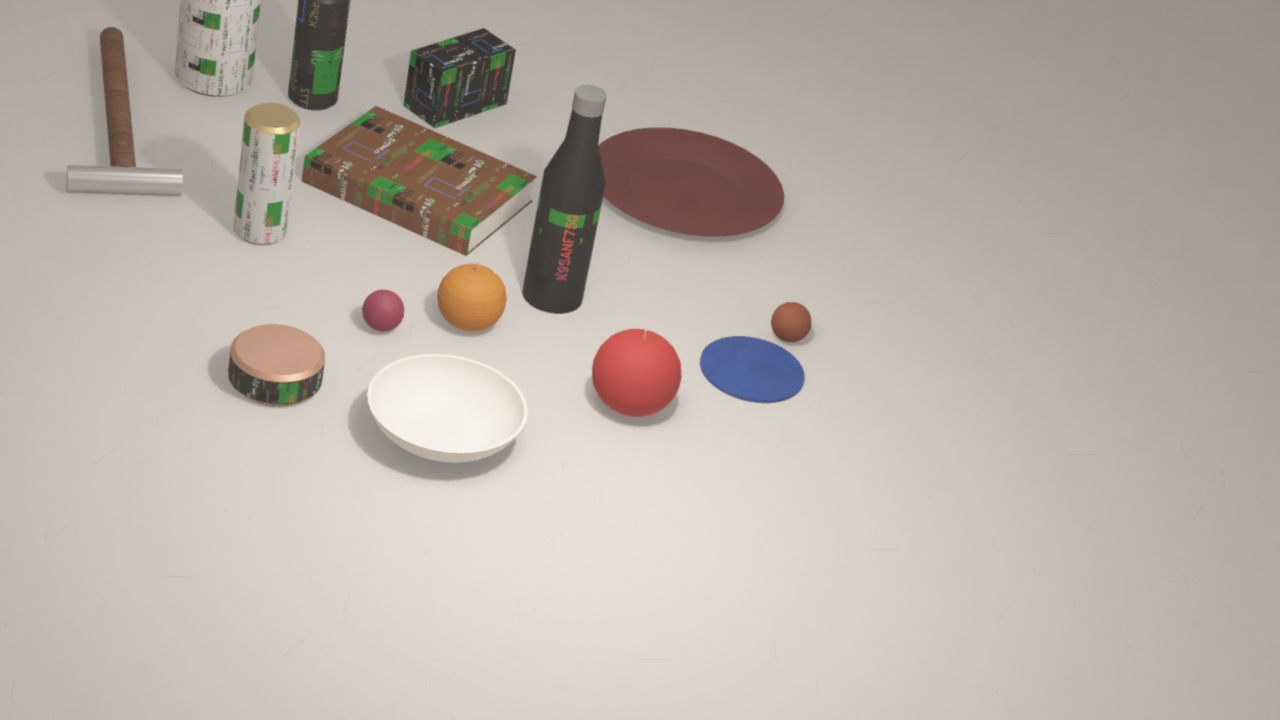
**If I drew a straight line from the can @ (276, 365) to point (641, 461), how long would it be? No need to be exact.**
Approximately 0.3 m

**Which object has the greater depth, the bowl @ (446, 407) or point (757, 205)?**
Point (757, 205)

**I'd like the distance from the camera to the can @ (276, 365). No need to be exact.**
Approximately 2.4 m

**What's the camera depth reading for the ball @ (791, 322)? No need to be exact.**
Approximately 2.6 m

**How far is it from the bowl @ (446, 407) over to the ball @ (791, 322)? No need to be exact.**
Approximately 0.4 m

**Can you tell if the bottle @ (568, 211) is more than 3.6 m away from the camera? Return a boolean.**
False

